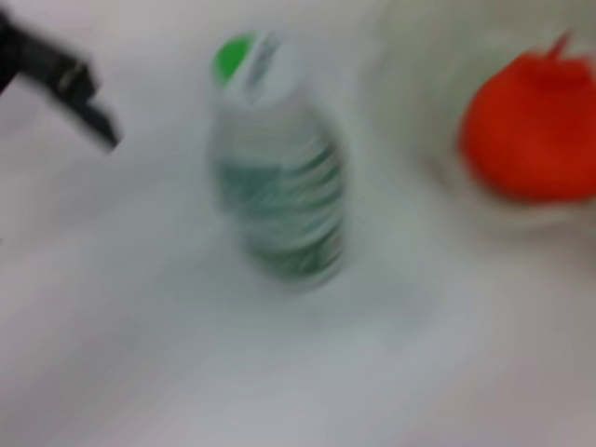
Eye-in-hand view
the point at (147,62) camera range:
41 cm
the point at (186,193) ↔ the point at (494,125) distance:
19 cm
the point at (168,223) → the point at (579,136) length:
24 cm
